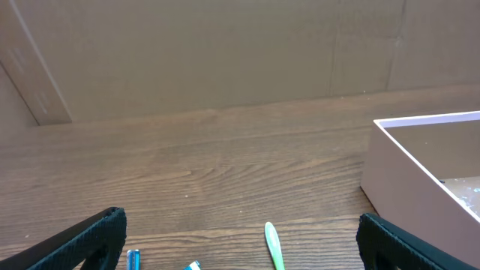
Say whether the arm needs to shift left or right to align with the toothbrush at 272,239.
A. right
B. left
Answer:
A.
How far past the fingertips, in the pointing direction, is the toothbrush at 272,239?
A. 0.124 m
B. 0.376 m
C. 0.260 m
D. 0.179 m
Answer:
A.
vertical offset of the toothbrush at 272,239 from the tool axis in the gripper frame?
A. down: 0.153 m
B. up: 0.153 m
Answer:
A.
